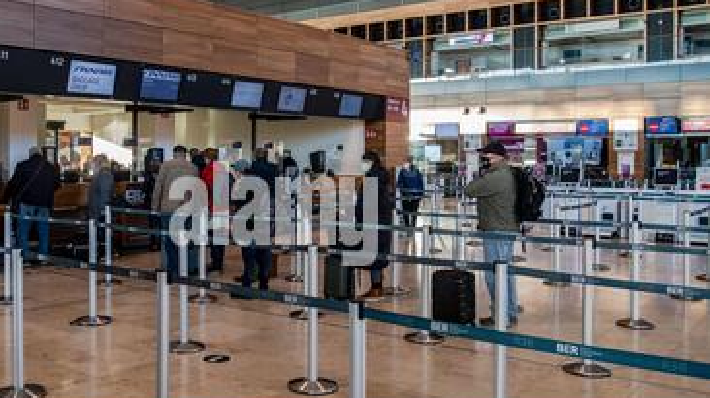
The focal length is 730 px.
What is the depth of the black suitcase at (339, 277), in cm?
656.6
